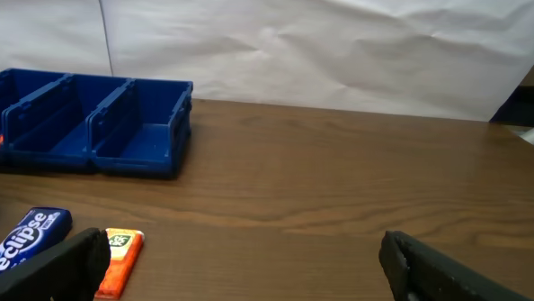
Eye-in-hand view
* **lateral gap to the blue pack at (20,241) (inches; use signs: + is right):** -8
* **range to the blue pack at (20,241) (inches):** 10
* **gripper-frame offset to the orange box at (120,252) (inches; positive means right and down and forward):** -5, 5, 4
